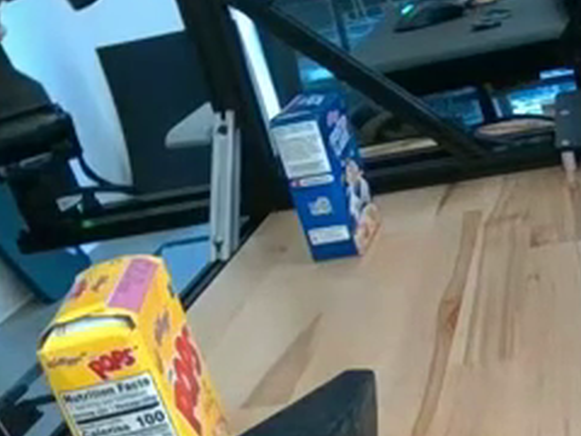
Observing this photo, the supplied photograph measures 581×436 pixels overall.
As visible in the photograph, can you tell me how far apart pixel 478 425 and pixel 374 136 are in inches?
21.12

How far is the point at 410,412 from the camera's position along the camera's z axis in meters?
0.425

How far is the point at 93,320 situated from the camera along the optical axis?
0.335m

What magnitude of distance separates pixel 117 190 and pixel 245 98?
243 mm

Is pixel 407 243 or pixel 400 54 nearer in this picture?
pixel 407 243

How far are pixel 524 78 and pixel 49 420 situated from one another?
2.595 feet

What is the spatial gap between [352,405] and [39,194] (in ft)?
2.832

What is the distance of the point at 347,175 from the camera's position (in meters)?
0.651

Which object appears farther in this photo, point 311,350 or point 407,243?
point 407,243

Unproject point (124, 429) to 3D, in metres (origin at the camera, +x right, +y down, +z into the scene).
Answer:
(-0.066, 0.087, 0.345)

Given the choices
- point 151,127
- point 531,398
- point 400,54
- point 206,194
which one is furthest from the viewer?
point 151,127

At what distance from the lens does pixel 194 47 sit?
787mm

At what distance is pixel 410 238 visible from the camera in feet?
2.163

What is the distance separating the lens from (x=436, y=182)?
2.539 ft

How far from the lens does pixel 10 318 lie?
3.256 meters

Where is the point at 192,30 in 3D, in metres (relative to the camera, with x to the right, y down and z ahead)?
(-0.084, -0.172, 0.781)

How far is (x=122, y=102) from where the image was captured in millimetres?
3894

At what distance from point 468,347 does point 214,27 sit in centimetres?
43.4

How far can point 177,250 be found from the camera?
0.809 meters

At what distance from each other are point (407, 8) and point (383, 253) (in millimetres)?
848

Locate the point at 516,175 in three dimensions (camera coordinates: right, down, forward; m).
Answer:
(0.212, -0.042, 0.724)

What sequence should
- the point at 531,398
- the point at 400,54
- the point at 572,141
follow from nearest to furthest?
the point at 531,398 → the point at 572,141 → the point at 400,54

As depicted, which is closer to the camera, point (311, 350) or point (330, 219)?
point (311, 350)
